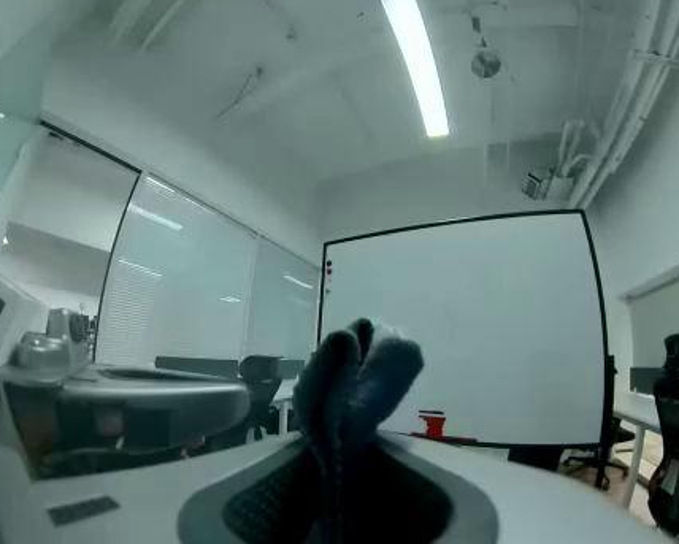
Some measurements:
Between the spot at pixel x=267, y=329 and the dark blue cloth located at x=354, y=384, the one that lies farther from the camera is the spot at pixel x=267, y=329.
The range from the camera to the spot at pixel x=203, y=429 is 0.09 m.
The camera sees the spot at pixel x=226, y=226 at a depth of 2.27 m.
The depth of the spot at pixel x=194, y=167 is 1.99 m.
